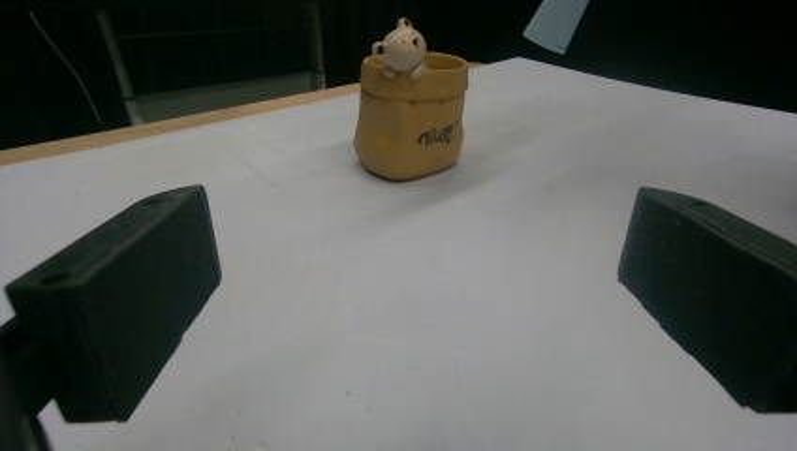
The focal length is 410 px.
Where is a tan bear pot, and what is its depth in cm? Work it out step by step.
Position in the image: (408, 136)
Edges: (359, 111), (460, 120)
Span in pixels = sqrt((460 - 359)^2 + (120 - 111)^2) = 101 px
Actual span: about 7.3 cm
Depth = focal length * actual span / span in pixels = 410 * 7.3 / 101 = 29.6 cm
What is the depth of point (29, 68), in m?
1.197
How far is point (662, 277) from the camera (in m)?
0.076
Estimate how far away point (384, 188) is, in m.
0.293
